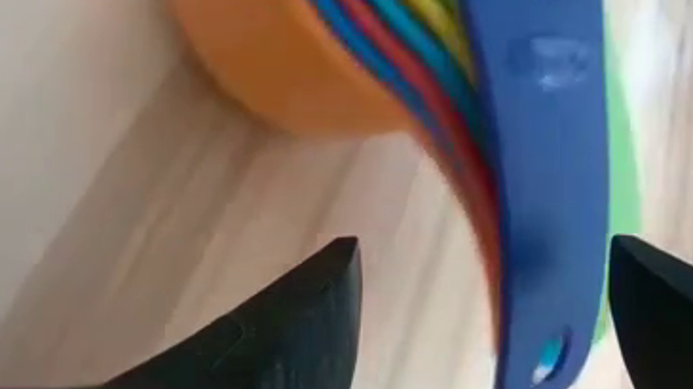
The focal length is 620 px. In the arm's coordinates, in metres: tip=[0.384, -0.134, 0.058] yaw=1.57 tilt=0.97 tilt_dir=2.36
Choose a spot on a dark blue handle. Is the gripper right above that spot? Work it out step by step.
Dark blue handle: at (549, 188)
Going straight down, the gripper lands at: (493, 259)
Error right in the picture: about 0.006 m
Error up in the picture: about 0.013 m
Picture right, in the arm's axes = (cos(yaw), sin(yaw)) = (cos(1.57), sin(1.57)) = (0.001, 1.000)
Picture up, in the arm's axes = (-sin(yaw), cos(yaw)) = (-1.000, 0.001)
Move = error right * picture right + error up * picture up = 0.006 * (0.001, 1.000) + 0.013 * (-1.000, 0.001) = (-0.013, 0.006) m
Target = tip + move = (0.384, -0.134) + (-0.013, 0.006) = (0.371, -0.128) m
Length of the move = sqrt((-0.013)^2 + 0.006^2) = 0.014 m
Lined up (within 0.02 m)? 0.014 < 0.02, so yes
